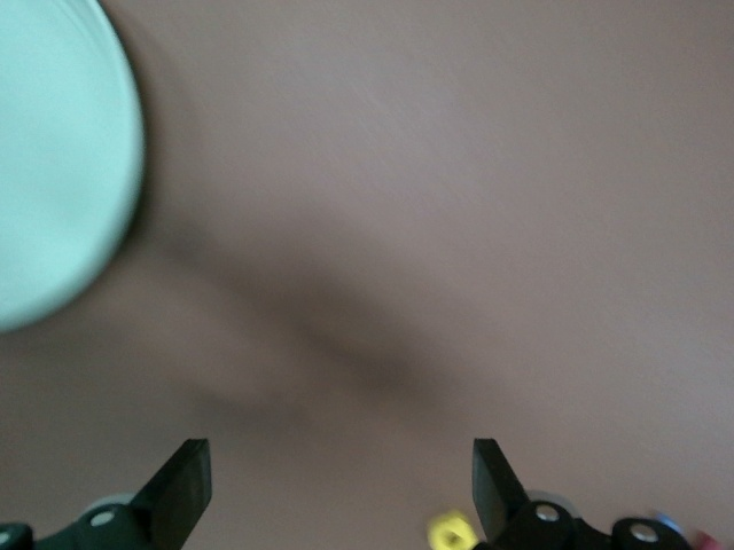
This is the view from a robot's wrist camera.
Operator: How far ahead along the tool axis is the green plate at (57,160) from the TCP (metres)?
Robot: Looks like 0.061 metres.
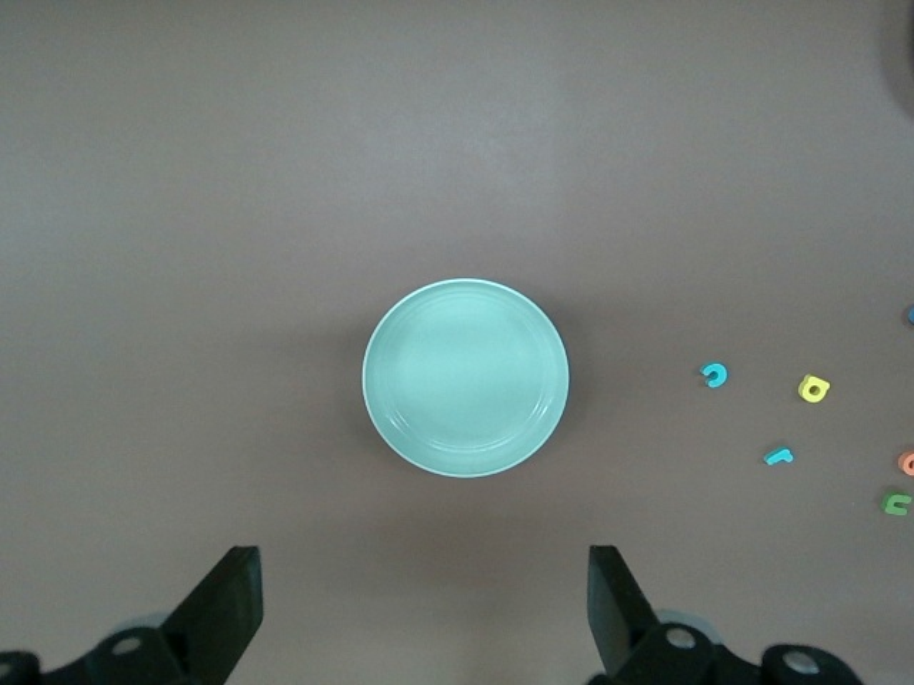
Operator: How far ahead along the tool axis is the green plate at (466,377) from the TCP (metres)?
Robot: Looks like 0.385 metres.
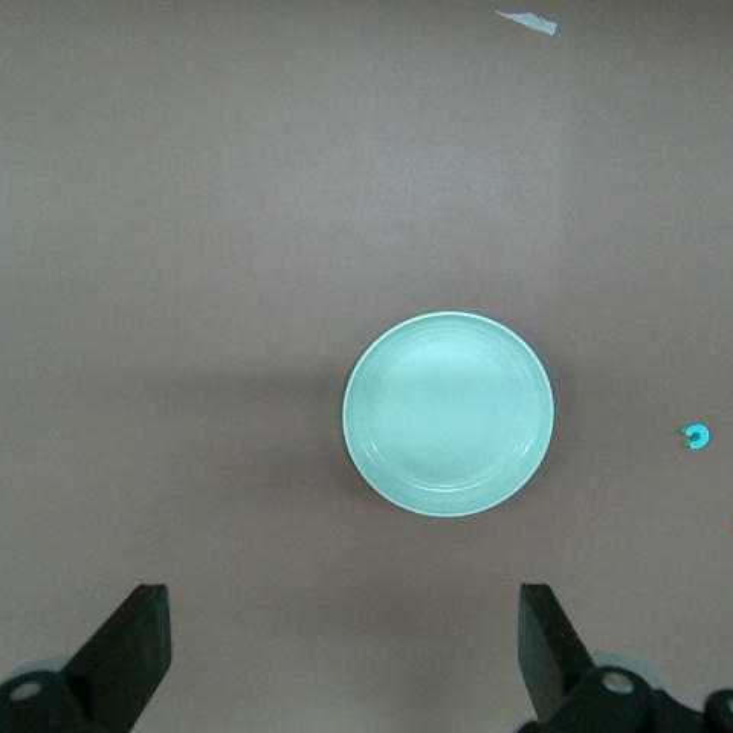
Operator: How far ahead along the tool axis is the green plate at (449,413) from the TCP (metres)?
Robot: Looks like 0.409 metres.
